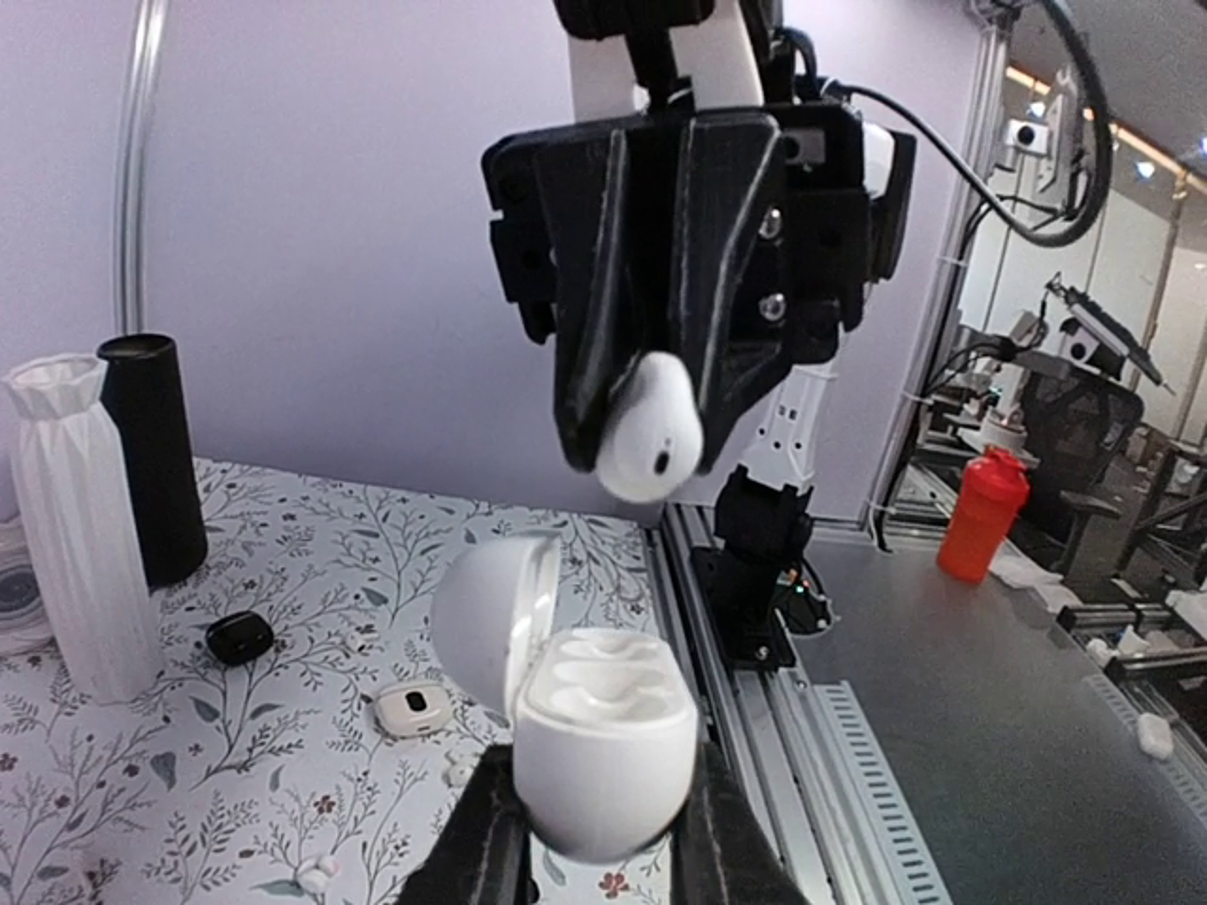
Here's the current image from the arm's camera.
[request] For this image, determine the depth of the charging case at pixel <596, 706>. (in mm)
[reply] about 71 mm
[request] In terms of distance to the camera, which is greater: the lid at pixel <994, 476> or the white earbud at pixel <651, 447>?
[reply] the lid
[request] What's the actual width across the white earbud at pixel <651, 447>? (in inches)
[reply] about 0.6 in
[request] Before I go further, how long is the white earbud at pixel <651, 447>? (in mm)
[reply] about 23 mm
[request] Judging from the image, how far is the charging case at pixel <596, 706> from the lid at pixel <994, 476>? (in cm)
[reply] about 80.0 cm
